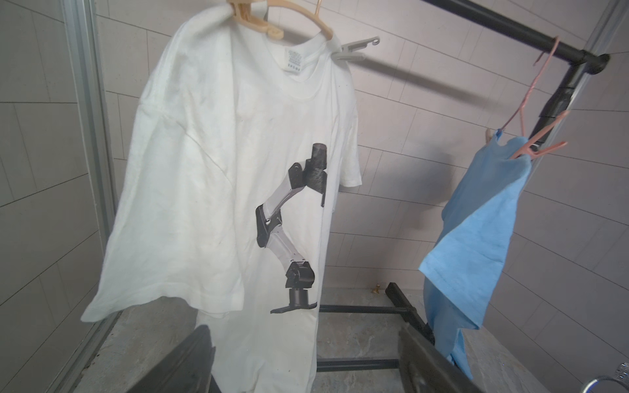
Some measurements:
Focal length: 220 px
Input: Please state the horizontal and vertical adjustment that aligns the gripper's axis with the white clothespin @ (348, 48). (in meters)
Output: 0.071 meters right, then 0.143 meters up
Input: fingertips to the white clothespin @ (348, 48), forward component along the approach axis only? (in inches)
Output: 14.7 inches
